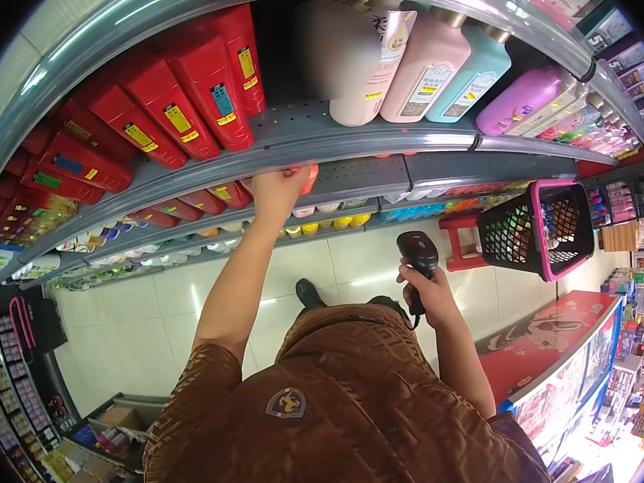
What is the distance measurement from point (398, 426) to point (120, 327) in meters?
1.987

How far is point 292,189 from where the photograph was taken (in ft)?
1.375

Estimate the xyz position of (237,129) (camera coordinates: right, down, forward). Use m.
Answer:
(-0.107, -0.143, 0.278)

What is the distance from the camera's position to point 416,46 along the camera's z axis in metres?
0.185

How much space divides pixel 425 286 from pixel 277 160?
32.0 cm

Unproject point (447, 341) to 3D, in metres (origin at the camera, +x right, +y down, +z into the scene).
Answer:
(0.215, 0.168, 0.359)

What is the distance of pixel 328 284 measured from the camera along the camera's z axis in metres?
1.410

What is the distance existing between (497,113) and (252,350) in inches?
62.98

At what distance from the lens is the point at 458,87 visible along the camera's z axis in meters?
0.244

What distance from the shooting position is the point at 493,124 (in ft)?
1.068

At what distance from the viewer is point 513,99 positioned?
25.0 centimetres

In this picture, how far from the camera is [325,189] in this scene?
69.1 cm

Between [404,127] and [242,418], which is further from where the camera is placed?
[404,127]

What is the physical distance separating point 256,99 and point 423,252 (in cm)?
36.1

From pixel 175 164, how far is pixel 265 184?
0.158 m

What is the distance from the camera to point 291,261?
1381 millimetres

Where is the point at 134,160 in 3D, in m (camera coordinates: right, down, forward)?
(-0.311, -0.140, 0.308)

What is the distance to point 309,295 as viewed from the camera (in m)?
1.372

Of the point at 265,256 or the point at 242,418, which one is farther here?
the point at 265,256

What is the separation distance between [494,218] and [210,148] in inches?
43.98
